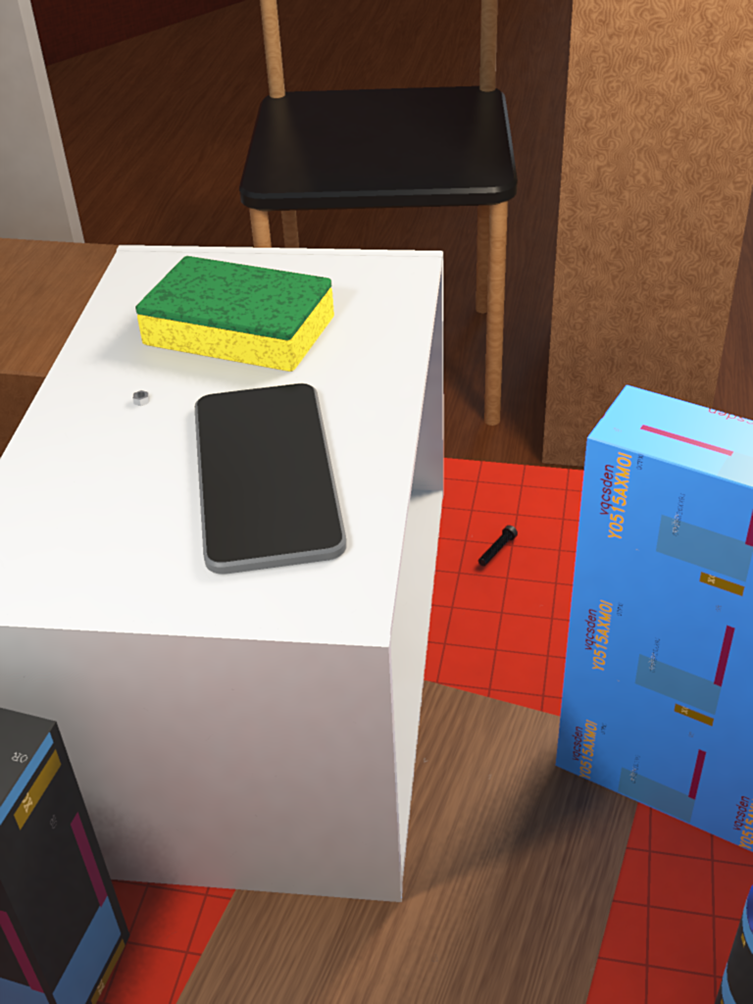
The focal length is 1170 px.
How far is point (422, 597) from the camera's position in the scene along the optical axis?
35.90 inches

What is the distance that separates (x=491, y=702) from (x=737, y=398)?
1.462 meters

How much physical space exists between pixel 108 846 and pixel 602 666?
322 millimetres

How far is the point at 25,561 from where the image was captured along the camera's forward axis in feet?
2.067

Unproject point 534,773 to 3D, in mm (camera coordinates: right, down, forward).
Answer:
(107, 183, 793)

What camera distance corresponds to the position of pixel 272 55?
2065 mm

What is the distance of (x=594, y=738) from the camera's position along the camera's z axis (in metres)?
0.757

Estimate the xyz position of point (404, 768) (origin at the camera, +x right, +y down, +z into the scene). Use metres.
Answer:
(0.019, 0.180, 0.791)

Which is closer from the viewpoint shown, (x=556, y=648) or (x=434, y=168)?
(x=556, y=648)

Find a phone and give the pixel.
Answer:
[266, 479]

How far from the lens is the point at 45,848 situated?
23.33 inches

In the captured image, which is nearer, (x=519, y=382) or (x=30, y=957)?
(x=30, y=957)

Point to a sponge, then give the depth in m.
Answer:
(236, 312), 0.756 m

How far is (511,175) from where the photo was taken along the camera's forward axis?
6.041ft

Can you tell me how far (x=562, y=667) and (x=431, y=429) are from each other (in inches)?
8.94

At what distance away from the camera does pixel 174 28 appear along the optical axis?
3.767 metres

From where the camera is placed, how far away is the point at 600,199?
1.687 meters

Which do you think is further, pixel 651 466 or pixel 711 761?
pixel 711 761

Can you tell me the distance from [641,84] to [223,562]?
1.207m
